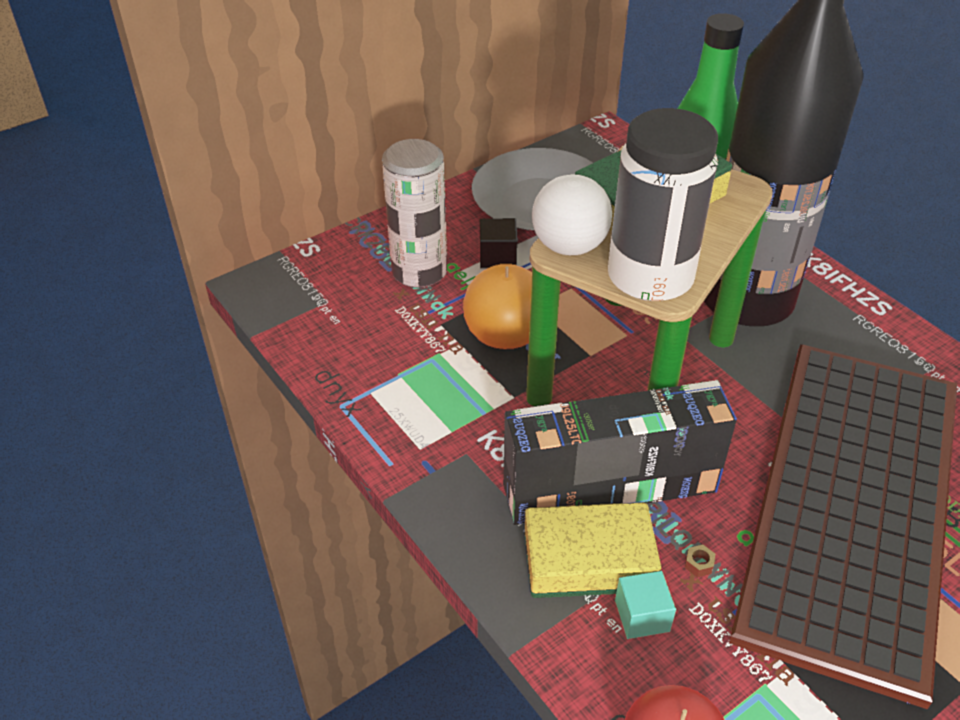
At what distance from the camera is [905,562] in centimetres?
72.1

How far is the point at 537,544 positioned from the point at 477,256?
35.7cm

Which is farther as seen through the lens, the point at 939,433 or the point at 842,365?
the point at 842,365

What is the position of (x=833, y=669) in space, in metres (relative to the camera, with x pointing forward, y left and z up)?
(0.666, -0.233, -0.204)

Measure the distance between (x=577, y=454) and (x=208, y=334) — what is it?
45.1cm

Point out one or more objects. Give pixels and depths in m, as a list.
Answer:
- cube [498, 242]: 0.945 m
- can [415, 212]: 0.883 m

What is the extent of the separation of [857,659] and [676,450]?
0.597ft

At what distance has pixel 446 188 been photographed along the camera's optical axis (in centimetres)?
106.0

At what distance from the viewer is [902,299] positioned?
231.1cm

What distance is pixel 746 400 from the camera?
2.786ft

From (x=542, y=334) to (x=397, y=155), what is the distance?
0.21m

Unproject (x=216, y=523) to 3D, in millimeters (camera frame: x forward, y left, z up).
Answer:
(1882, 491, -305)

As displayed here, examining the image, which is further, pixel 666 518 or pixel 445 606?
pixel 445 606

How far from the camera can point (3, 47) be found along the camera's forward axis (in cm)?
267.5

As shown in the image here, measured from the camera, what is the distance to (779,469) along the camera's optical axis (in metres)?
0.78

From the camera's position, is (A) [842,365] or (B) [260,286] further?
(B) [260,286]

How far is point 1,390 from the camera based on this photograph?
212.0cm

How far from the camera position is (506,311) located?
844mm
